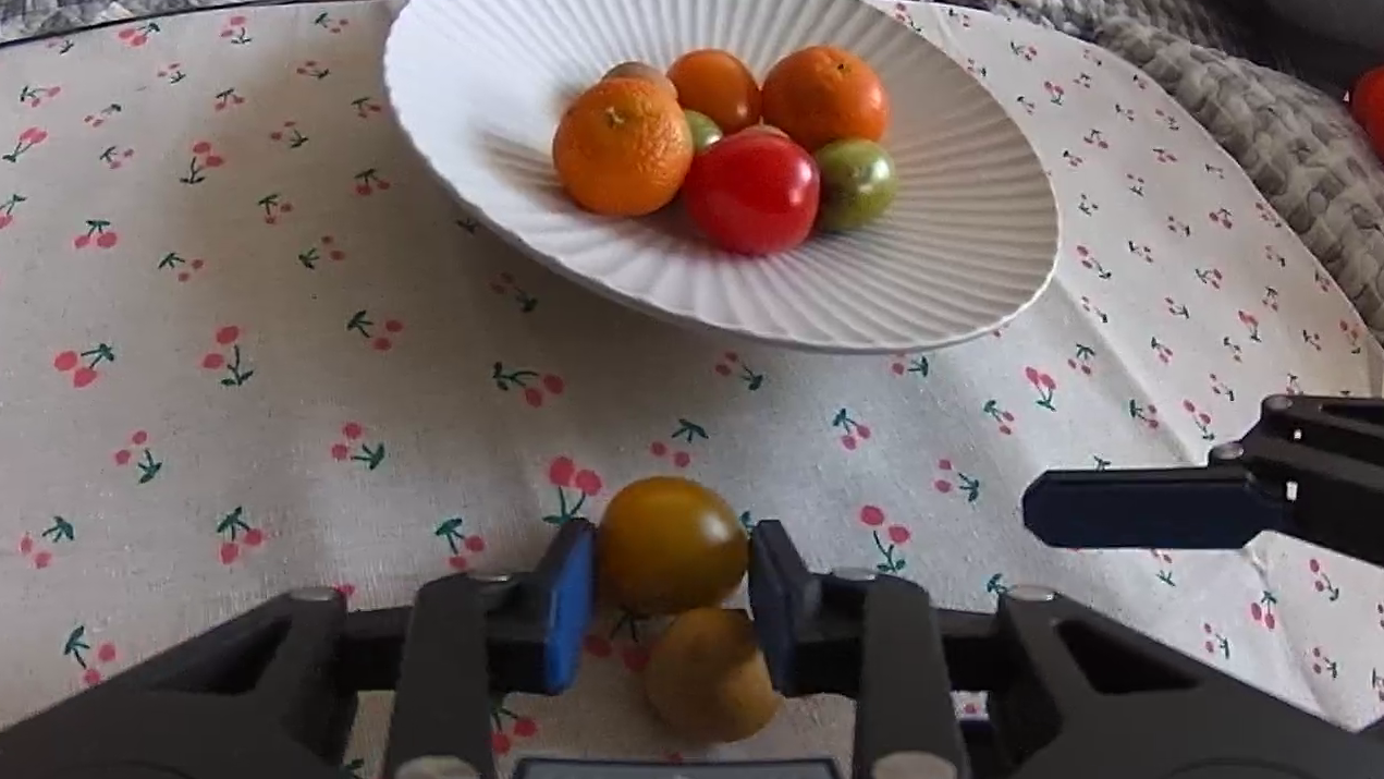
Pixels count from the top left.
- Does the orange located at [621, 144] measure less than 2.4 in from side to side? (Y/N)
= Y.
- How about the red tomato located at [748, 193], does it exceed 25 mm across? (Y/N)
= Y.
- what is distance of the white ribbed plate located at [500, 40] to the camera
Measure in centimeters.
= 24.6
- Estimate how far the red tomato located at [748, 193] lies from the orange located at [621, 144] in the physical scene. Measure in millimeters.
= 37
